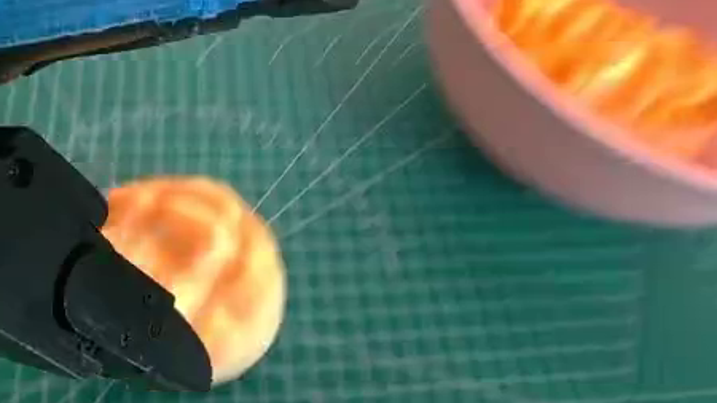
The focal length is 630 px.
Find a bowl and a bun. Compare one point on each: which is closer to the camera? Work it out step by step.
Bowl: pixel (515, 142), depth ~ 23.0 cm
Bun: pixel (217, 265), depth ~ 20.8 cm
Depths: 20.8 < 23.0
Answer: bun
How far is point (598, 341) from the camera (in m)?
0.250
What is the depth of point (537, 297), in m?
0.258
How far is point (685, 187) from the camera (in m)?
0.191
